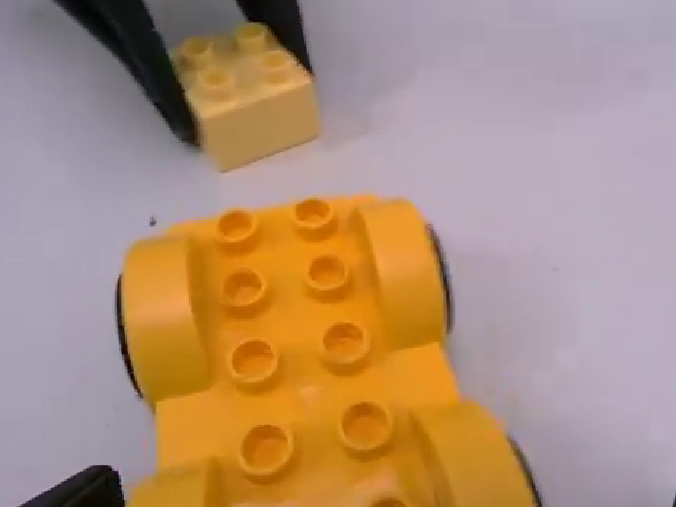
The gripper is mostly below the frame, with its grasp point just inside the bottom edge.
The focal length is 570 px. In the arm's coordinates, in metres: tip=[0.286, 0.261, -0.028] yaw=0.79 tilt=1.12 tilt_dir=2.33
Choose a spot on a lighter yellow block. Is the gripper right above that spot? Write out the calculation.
Lighter yellow block: at (251, 96)
Going straight down, the gripper lands at: (397, 494)
Gap right in the picture ~ -0.037 m
Gap up in the picture ~ 0.098 m
Picture right, in the arm's axes = (cos(yaw), sin(yaw)) = (cos(0.79), sin(0.79)) = (0.704, 0.710)
Picture up, in the arm's axes = (-sin(yaw), cos(yaw)) = (-0.710, 0.704)
Move = gap right * picture right + gap up * picture up = -0.037 * (0.704, 0.710) + 0.098 * (-0.710, 0.704) = (-0.096, 0.043) m
Goal = tip + move = (0.286, 0.261) + (-0.096, 0.043) = (0.190, 0.304) m
Distance to move = sqrt((-0.096)**2 + 0.043**2) = 0.105 m
Lined up (within 0.02 m)? 0.105 >= 0.02, so no
